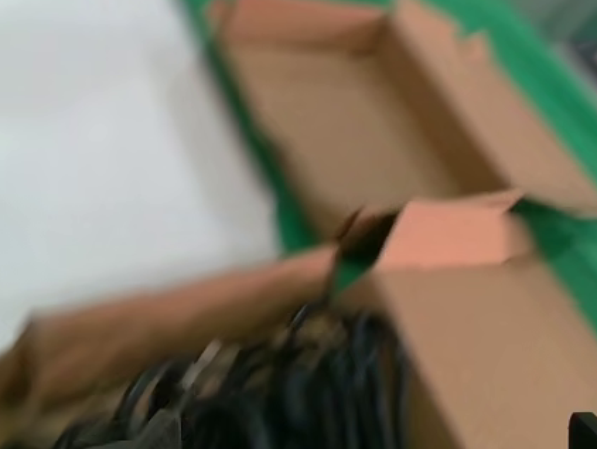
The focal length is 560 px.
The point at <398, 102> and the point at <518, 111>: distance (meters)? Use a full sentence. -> The real-world distance between the point at <398, 102> and the point at <518, 111> is approximately 0.192 m.
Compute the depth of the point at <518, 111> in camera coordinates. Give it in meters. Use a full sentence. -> From where the picture was taken, the point at <518, 111> is about 0.652 m away.
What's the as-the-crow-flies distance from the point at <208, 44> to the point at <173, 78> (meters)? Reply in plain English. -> Straight-line distance, the point at <208, 44> to the point at <173, 78>: 0.065 m.
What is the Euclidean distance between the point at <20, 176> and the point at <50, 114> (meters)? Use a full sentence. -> As the crow flies, the point at <20, 176> to the point at <50, 114> is 0.059 m.
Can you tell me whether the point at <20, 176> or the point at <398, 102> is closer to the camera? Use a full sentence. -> Between the point at <20, 176> and the point at <398, 102>, the one more in the foreground is the point at <20, 176>.
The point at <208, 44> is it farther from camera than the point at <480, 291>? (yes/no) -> yes
